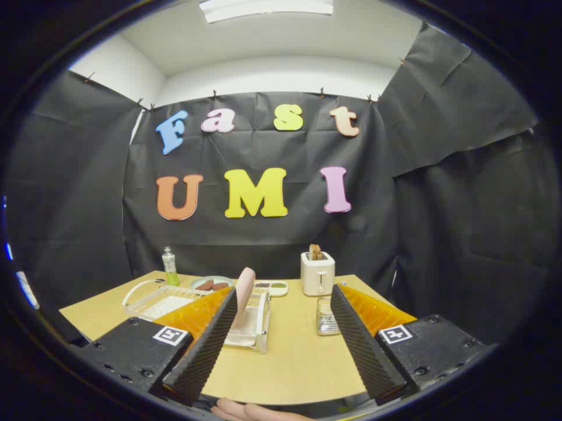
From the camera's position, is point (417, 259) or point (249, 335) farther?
point (417, 259)

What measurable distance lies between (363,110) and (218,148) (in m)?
1.078

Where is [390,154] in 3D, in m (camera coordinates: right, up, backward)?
(0.715, 0.427, -1.034)

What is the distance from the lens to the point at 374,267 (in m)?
0.991

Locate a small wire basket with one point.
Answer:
(325,316)

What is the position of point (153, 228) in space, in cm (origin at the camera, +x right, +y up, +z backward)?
(-77.2, -11.6, -94.3)

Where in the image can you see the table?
(292, 356)

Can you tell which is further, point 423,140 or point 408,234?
point 408,234

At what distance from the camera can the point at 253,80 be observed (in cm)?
114.4

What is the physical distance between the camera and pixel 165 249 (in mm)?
706

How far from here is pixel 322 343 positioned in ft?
1.139

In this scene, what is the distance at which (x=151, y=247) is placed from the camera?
3.048 ft

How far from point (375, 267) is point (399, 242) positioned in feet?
0.745

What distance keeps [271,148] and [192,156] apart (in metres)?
0.486

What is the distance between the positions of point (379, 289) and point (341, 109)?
4.664 ft

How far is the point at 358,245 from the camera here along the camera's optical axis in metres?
1.028

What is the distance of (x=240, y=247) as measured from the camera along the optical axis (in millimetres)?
980

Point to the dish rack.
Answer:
(254, 328)

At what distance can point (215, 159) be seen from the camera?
40.45 inches

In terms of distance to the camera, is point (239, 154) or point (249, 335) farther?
point (239, 154)
